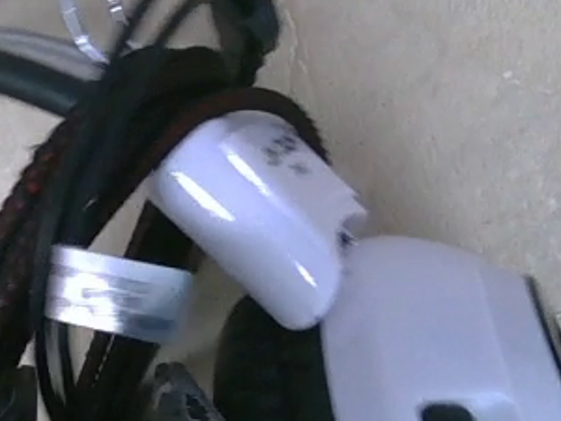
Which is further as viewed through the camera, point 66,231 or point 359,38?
point 359,38

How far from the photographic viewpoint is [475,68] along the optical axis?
197mm

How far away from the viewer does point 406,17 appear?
0.19 meters

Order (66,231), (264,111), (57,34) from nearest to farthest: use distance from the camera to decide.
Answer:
(66,231), (264,111), (57,34)

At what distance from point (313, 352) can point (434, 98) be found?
96 millimetres

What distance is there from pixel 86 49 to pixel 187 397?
0.10 meters

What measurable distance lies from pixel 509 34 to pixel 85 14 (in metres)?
0.10

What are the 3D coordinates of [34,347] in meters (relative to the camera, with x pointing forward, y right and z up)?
(0.123, -0.039, -0.022)

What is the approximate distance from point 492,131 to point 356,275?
0.297 ft

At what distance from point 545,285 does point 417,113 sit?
54 mm

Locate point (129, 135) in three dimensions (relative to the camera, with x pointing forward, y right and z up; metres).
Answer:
(0.126, -0.024, 0.012)

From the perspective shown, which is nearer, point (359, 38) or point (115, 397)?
point (115, 397)

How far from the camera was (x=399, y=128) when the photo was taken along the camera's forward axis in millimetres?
199

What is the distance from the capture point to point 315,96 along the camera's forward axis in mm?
196

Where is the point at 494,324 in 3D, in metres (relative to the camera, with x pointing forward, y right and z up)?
(0.120, 0.030, -0.016)

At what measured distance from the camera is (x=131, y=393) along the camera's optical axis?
0.13 metres

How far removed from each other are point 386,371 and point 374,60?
0.10 metres

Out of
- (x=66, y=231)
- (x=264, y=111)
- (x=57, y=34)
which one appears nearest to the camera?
(x=66, y=231)

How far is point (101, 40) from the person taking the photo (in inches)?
7.44

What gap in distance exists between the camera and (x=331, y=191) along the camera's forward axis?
0.433 feet

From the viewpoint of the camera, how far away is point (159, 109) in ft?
0.43

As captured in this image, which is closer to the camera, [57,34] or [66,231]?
[66,231]

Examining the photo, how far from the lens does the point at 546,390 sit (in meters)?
0.12
